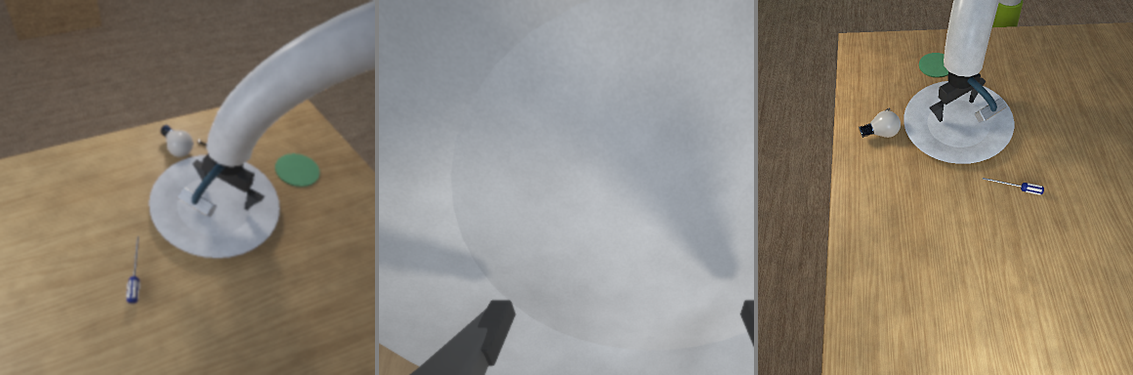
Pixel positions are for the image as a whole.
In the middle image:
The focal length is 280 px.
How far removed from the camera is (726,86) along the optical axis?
68 mm

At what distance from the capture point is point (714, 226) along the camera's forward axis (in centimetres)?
8.7

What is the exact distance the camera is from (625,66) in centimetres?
7.2

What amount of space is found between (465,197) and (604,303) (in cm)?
6.8

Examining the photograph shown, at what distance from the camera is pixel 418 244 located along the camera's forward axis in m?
0.108

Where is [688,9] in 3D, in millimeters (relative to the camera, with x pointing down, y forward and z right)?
(-40, 63, 28)

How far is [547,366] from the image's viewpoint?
0.439ft

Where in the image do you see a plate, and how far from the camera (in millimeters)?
(636, 154), 81 millimeters

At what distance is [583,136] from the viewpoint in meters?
0.082

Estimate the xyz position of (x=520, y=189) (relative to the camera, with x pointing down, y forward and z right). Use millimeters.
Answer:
(1, 95, -13)

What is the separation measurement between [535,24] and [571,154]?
3.2 centimetres

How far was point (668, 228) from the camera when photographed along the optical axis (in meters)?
0.091

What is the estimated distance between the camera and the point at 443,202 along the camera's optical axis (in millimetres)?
102
